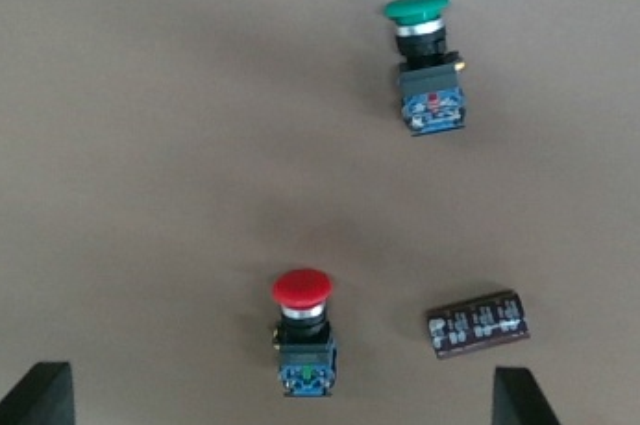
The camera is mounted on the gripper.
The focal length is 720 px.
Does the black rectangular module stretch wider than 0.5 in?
Yes.
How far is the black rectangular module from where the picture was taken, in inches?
Looks like 17.9 in.
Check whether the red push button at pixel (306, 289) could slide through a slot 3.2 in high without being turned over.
Yes.
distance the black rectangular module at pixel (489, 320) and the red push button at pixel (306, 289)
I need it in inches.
Best guess: 4.6 in.
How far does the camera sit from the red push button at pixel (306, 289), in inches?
It's roughly 17.9 in from the lens.
